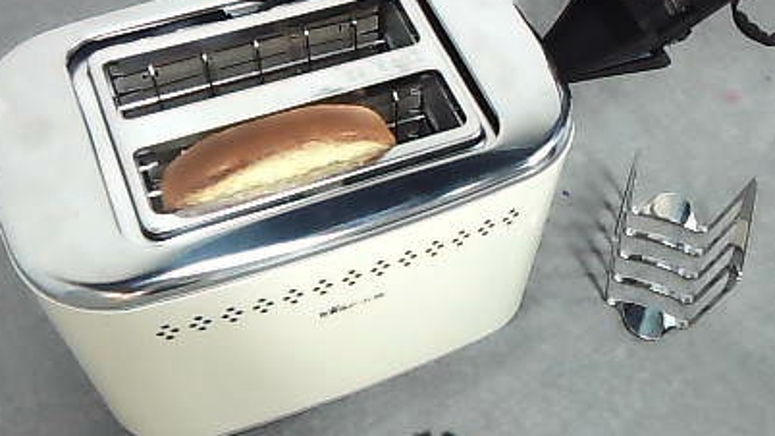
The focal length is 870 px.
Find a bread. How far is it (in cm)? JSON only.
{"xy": [288, 149], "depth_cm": 35.0}
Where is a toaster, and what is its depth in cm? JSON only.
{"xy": [218, 321], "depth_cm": 36.6}
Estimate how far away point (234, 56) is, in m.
0.414
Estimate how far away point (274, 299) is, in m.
0.367
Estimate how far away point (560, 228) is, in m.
0.575
